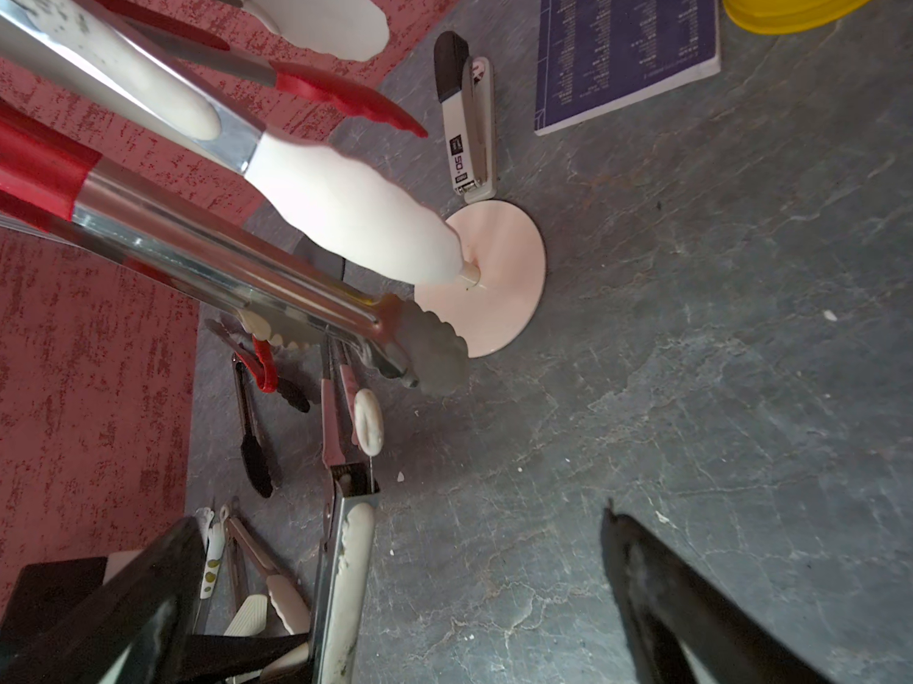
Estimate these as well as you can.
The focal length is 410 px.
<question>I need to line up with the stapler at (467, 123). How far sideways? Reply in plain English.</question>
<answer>In the left-right direction, the stapler at (467, 123) is displaced from the claw by 6.0 centimeters to the right.</answer>
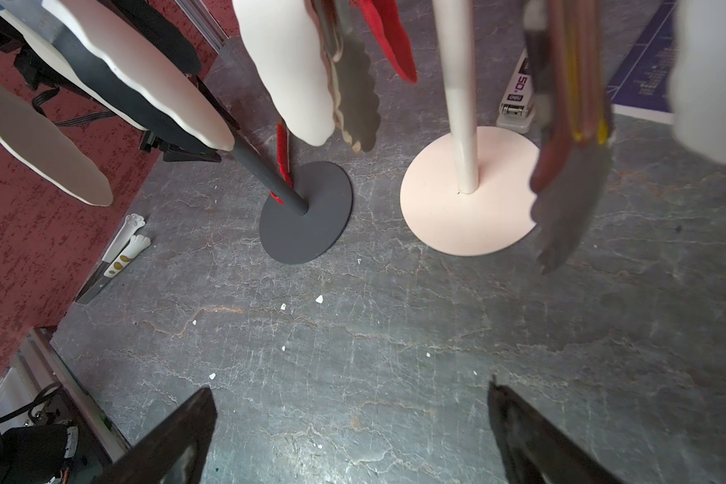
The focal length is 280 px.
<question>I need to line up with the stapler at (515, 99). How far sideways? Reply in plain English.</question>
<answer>In the left-right direction, the stapler at (515, 99) is displaced from the claw by 15.7 centimeters to the right.</answer>
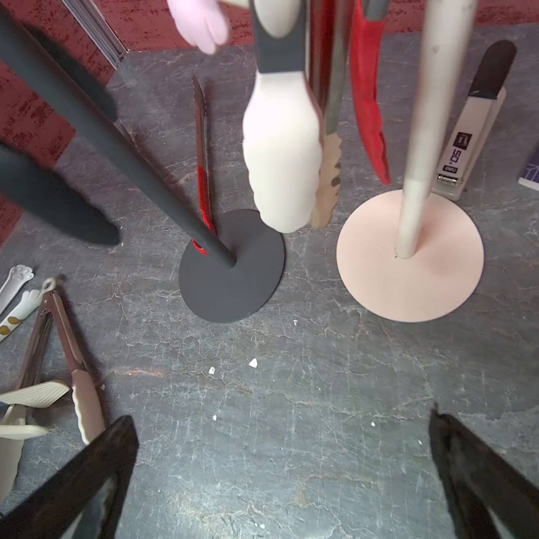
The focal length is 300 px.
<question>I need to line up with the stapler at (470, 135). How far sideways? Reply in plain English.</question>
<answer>In the left-right direction, the stapler at (470, 135) is displaced from the claw by 18.6 centimeters to the right.</answer>
